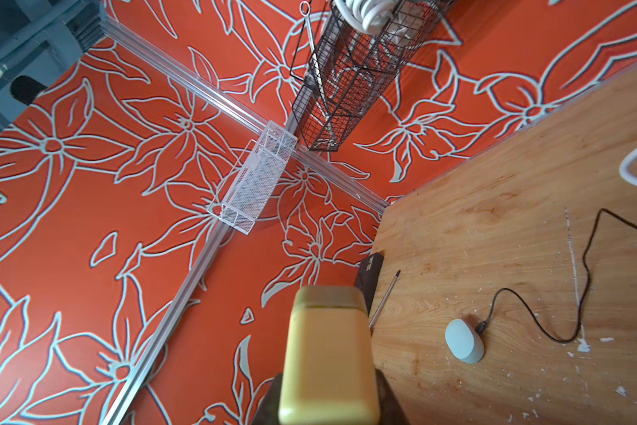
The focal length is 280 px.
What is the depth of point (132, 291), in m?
0.652
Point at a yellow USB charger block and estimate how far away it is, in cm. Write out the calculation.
Location: (328, 411)
Opposite edges: (282, 384), (376, 384)
Span in pixels = 376 - 282 = 94 px
Physical span ≈ 2.5 cm
Distance from the camera = focal length * physical span / span in pixels = 280 * 2.5 / 94 = 7.4 cm
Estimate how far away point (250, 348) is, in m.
0.725
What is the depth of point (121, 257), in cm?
65.8
